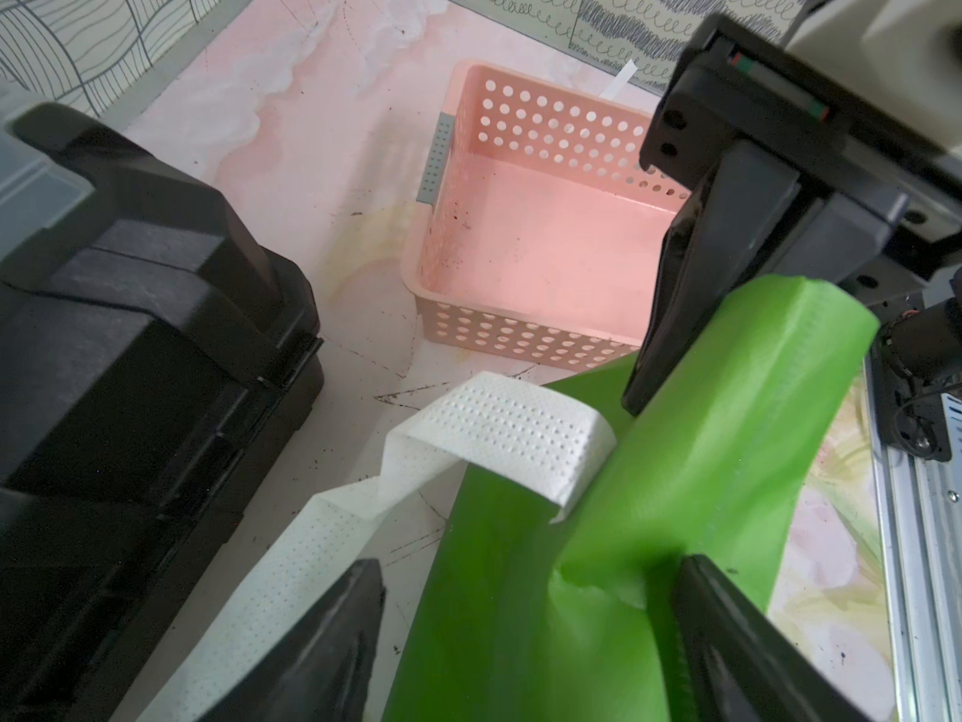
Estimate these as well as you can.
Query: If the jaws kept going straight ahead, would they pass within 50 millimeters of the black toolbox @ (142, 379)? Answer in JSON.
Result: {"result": false}
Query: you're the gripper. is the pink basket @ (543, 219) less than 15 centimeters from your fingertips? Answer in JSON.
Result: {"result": false}
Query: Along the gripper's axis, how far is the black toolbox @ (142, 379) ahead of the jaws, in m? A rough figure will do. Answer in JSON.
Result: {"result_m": 0.05}
